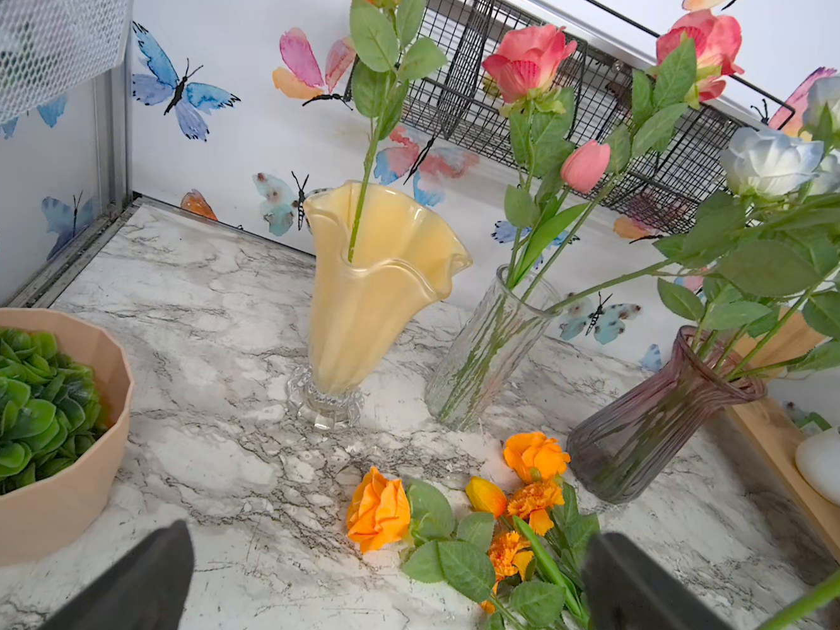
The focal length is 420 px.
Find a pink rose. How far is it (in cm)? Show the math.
Position in the image: (533, 48)
Endpoints: (503, 39), (551, 81)
Span in pixels = sqrt((551 - 503)**2 + (81 - 39)**2) = 64 px
True span ~ 5.8 cm
Depth = focal length * true span / span in pixels = 420 * 5.8 / 64 = 38.1 cm
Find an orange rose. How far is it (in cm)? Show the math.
Position in the image: (378, 516)
Endpoints: (352, 501), (408, 530)
Span in pixels = sqrt((408 - 352)**2 + (530 - 501)**2) = 63 px
True span ~ 5.7 cm
Depth = focal length * true span / span in pixels = 420 * 5.7 / 63 = 38.0 cm
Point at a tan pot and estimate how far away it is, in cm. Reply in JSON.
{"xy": [8, 530], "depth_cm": 24.8}
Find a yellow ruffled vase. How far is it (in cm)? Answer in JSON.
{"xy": [369, 296], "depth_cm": 33.2}
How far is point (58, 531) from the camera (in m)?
0.281
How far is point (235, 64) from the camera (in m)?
0.540
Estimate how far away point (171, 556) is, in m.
0.092
